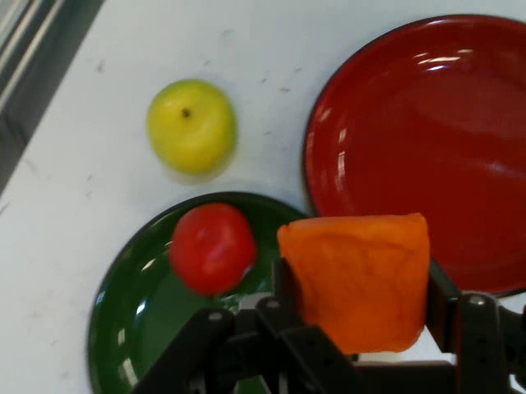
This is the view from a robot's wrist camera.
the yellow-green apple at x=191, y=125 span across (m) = 0.078
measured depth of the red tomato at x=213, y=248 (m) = 0.383
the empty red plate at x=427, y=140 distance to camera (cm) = 43.3
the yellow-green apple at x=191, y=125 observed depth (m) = 0.419
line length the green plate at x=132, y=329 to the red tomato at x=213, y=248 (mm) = 114
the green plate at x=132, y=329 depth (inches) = 16.9
